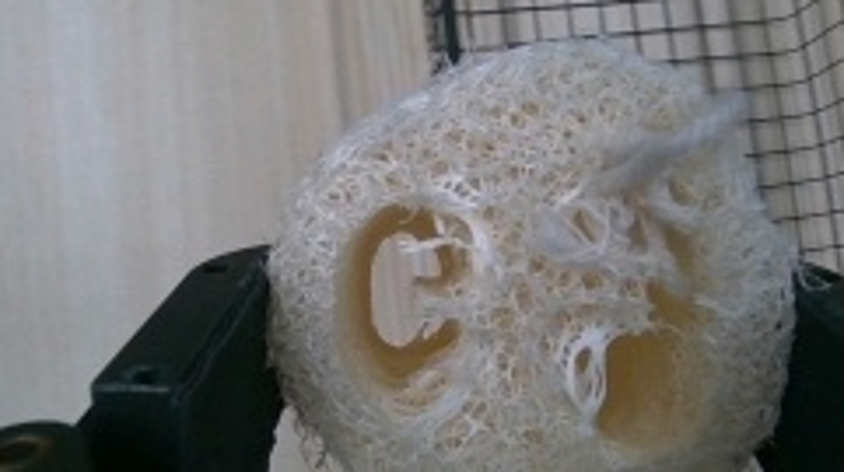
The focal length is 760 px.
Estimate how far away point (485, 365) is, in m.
0.08
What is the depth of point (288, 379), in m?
0.09
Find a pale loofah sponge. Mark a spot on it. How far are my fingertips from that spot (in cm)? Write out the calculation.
Where the fingertips would meet: pixel (493, 285), depth: about 11.2 cm
Pale loofah sponge: pixel (544, 424), depth: about 7.6 cm
Ahead = object depth - fingertip depth = 7.6 - 11.2 = -3.6 cm
Right of the fingertips: about 0.2 cm
Down from the fingertips: about 1.2 cm
Total distance = sqrt(ahead^2 + right^2 + down^2) = sqrt((-3.6)^2 + 0.2^2 + 1.2^2) = 3.8 cm
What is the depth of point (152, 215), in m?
0.27
